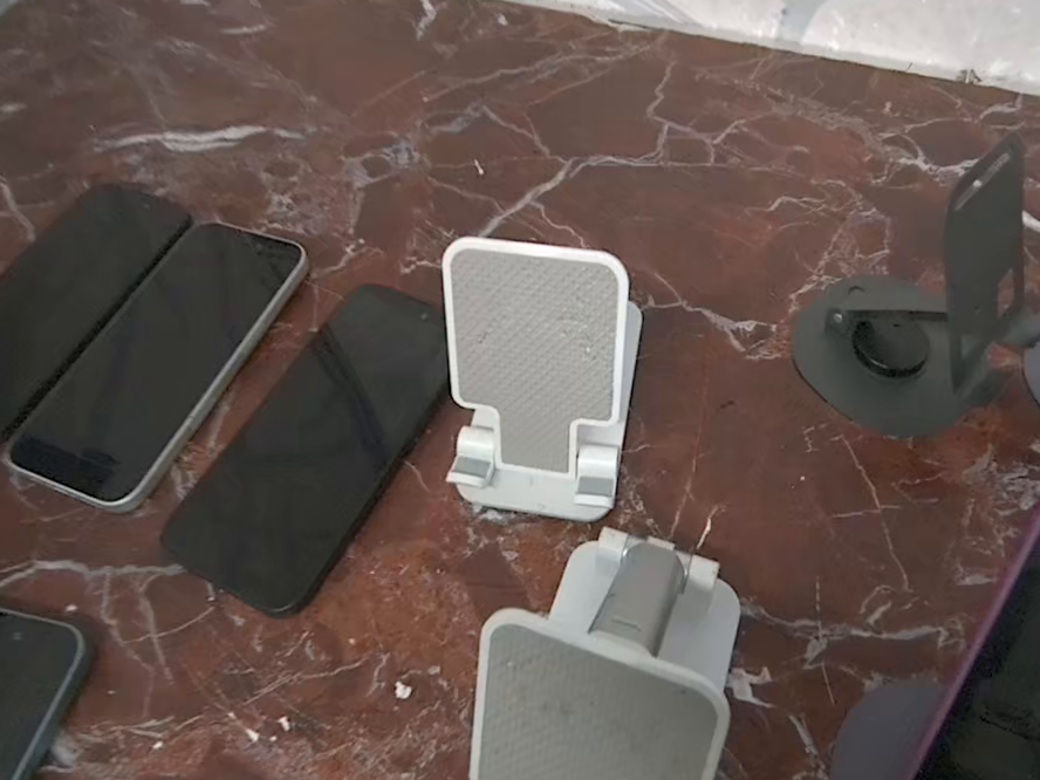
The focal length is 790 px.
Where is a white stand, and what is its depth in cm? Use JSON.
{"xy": [602, 712], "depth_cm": 20.0}
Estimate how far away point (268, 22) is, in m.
0.542
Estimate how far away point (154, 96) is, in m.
0.497
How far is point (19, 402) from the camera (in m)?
0.357
